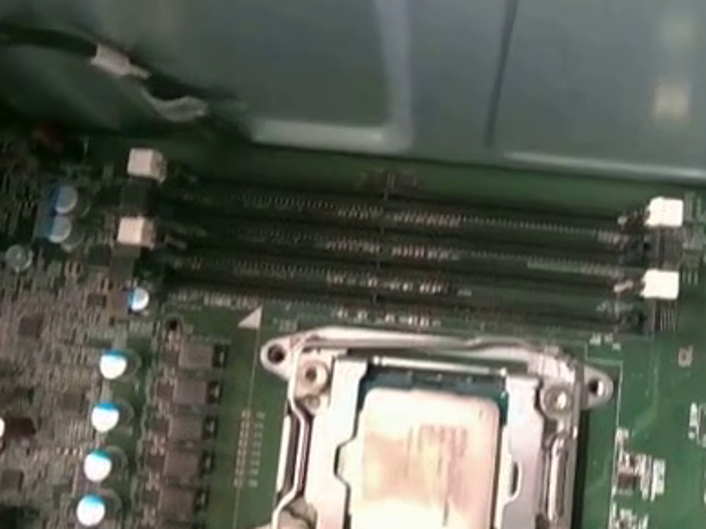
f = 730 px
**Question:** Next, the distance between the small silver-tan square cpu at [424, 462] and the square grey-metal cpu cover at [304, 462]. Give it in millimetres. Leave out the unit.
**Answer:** 34

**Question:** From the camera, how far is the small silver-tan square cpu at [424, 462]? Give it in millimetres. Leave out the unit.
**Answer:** 196

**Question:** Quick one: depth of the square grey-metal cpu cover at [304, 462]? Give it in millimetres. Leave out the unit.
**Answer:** 203

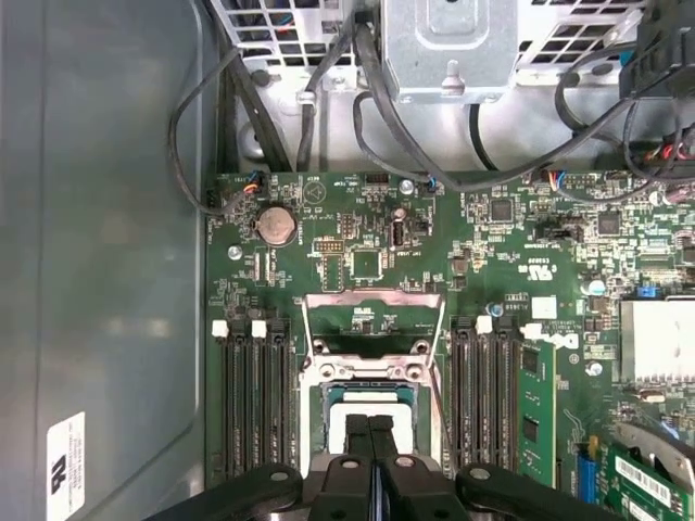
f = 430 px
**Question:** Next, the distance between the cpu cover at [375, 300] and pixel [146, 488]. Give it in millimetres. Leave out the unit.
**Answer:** 136

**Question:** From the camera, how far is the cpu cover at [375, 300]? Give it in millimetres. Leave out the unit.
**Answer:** 235

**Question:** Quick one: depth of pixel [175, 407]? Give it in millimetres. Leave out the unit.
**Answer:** 205

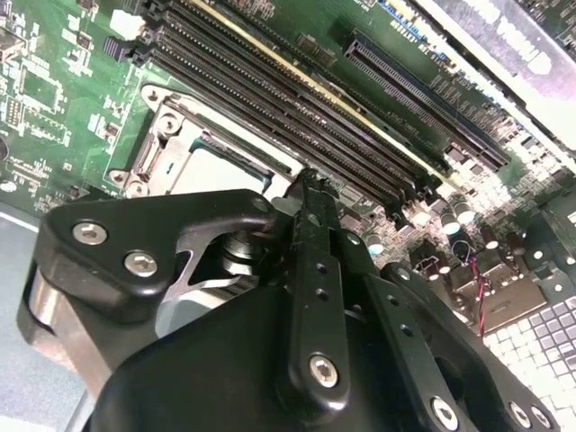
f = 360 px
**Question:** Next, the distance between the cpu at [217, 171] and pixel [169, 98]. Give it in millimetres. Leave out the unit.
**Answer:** 39

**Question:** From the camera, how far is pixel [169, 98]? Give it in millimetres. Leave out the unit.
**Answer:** 159

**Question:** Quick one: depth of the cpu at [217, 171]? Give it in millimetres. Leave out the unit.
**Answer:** 175

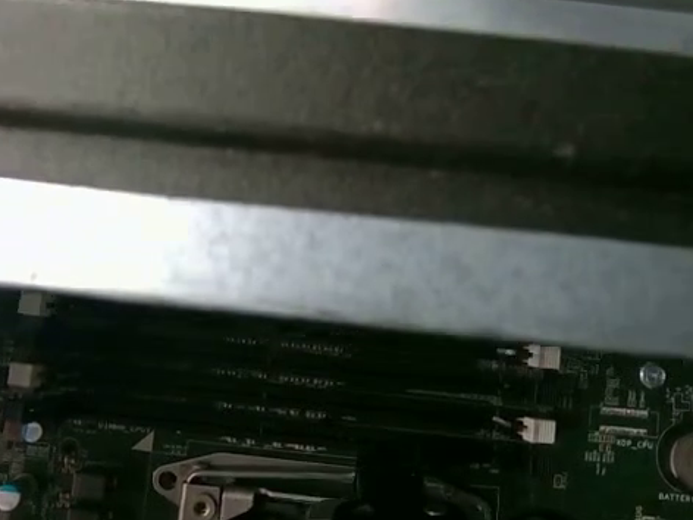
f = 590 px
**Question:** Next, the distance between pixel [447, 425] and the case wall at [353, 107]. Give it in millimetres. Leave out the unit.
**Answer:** 158

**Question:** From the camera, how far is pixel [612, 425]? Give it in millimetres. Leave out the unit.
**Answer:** 180

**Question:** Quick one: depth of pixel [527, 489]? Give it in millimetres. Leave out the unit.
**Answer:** 178

